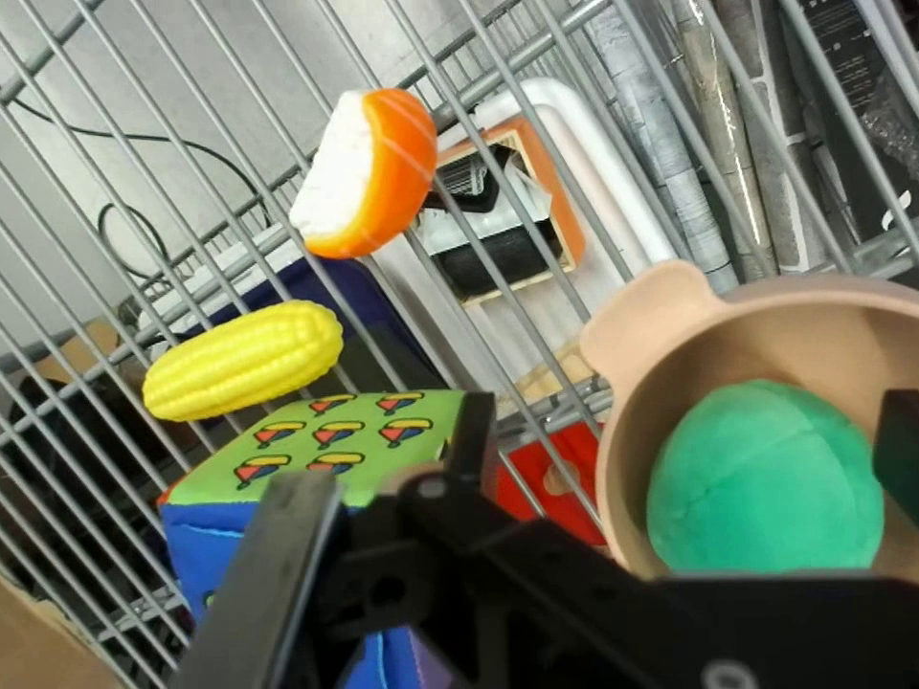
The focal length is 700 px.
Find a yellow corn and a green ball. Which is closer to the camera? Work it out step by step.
Yellow corn: pixel (265, 352), depth ≈ 24.0 cm
Green ball: pixel (763, 496), depth ≈ 17.6 cm
Depths: 17.6 < 24.0
Answer: green ball
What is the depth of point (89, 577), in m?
0.381
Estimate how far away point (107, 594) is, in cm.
38.8
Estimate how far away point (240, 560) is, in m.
0.094
